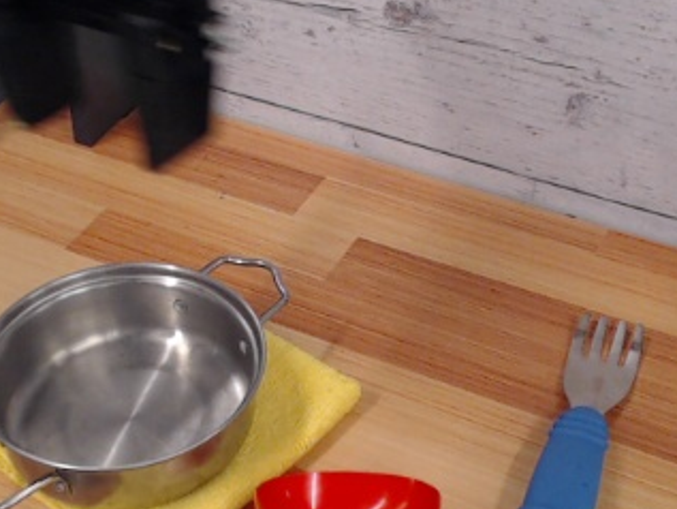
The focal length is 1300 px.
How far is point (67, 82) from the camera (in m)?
0.425
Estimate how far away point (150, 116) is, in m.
0.375
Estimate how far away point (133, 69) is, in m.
0.366
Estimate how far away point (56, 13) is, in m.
0.388
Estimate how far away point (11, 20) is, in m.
0.397
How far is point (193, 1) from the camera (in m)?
0.353
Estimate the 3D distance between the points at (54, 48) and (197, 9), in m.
0.081
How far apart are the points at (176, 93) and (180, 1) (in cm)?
2.6
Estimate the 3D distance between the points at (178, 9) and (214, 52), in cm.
1.5
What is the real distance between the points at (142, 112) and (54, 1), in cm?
4.5
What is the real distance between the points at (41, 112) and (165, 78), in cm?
7.5
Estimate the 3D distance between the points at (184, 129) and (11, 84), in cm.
6.2
